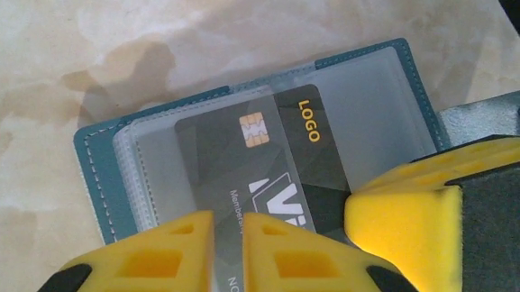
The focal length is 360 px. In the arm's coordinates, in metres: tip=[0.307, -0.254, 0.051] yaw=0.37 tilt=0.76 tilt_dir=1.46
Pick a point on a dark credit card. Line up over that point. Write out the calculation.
Dark credit card: at (232, 151)
Where the gripper would land: (186, 214)
Error right in the picture ≈ 0.012 m
Error up in the picture ≈ 0.022 m
Picture right, in the arm's axes = (cos(yaw), sin(yaw)) = (cos(0.37), sin(0.37)) = (0.932, 0.362)
Picture up, in the arm's axes = (-sin(yaw), cos(yaw)) = (-0.362, 0.932)
Move = error right · picture right + error up · picture up = 0.012 · (0.932, 0.362) + 0.022 · (-0.362, 0.932) = (0.003, 0.025) m
Target = tip + move = (0.307, -0.254) + (0.003, 0.025) = (0.310, -0.229) m
Distance to move = √(0.003² + 0.025²) = 0.025 m
Lined up before moving (within 0.02 m)? 0.025 ≥ 0.02, so no
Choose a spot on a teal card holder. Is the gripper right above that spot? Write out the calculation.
Teal card holder: at (100, 174)
Where the gripper would land: (186, 214)
Error right in the picture ≈ -0.031 m
Error up in the picture ≈ 0.014 m
Picture right, in the arm's axes = (cos(yaw), sin(yaw)) = (cos(0.37), sin(0.37)) = (0.932, 0.362)
Picture up, in the arm's axes = (-sin(yaw), cos(yaw)) = (-0.362, 0.932)
Move = error right · picture right + error up · picture up = -0.031 · (0.932, 0.362) + 0.014 · (-0.362, 0.932) = (-0.034, 0.002) m
Target = tip + move = (0.307, -0.254) + (-0.034, 0.002) = (0.273, -0.252) m
Distance to move = √((-0.034)² + 0.002²) = 0.034 m
Lined up (within 0.02 m)? 0.034 ≥ 0.02, so no
